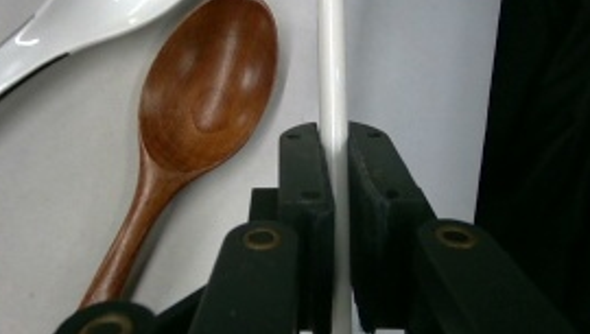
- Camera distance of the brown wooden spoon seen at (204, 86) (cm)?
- 15.4 cm
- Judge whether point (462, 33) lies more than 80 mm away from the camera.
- Yep
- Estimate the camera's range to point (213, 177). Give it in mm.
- 168 mm
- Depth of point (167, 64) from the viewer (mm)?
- 156 mm
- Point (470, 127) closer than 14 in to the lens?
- Yep
